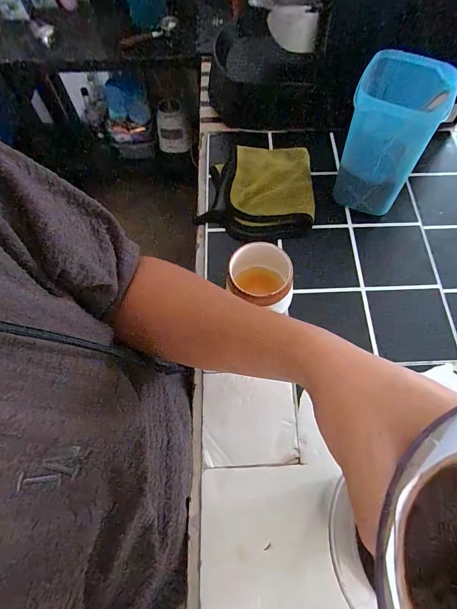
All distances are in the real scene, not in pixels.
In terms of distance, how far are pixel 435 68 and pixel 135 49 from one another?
1434 millimetres

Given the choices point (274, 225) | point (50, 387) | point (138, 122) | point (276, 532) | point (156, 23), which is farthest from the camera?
point (138, 122)

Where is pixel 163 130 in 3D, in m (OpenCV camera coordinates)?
(-0.302, -0.815, 1.635)

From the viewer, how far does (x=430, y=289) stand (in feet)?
1.31

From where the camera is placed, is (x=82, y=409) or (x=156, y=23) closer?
(x=82, y=409)

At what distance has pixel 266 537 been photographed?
0.969 feet

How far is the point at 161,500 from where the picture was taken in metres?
0.27

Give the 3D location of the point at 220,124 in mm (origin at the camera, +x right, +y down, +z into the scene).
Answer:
(-11, -293, 559)

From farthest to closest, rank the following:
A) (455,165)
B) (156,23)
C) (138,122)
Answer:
(138,122)
(156,23)
(455,165)

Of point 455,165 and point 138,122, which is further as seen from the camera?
point 138,122

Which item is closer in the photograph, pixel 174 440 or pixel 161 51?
pixel 174 440

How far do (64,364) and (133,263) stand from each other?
4.47 inches

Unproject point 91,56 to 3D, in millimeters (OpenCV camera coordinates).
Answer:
(-560, -1019, 1472)

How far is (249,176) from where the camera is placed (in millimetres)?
484

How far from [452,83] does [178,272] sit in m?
0.35

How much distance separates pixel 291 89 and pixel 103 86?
49.05 inches

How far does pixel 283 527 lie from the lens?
0.978 ft

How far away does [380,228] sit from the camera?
0.45 metres

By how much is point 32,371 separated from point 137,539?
0.15 metres

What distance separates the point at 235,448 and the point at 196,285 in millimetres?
177

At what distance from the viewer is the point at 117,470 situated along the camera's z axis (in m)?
0.24

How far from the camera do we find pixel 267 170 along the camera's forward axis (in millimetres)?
489

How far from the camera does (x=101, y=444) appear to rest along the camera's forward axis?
0.23m
